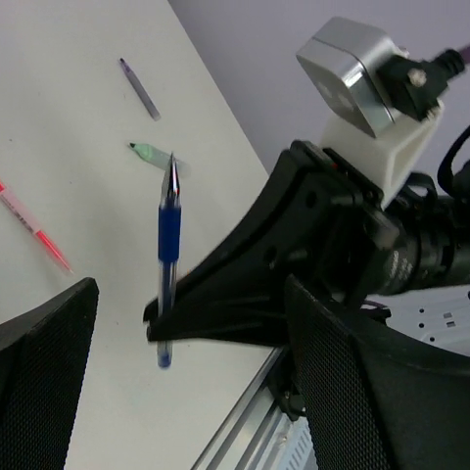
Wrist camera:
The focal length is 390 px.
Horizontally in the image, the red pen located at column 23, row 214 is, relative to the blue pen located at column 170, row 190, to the left.
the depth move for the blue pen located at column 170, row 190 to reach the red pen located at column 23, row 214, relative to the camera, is farther
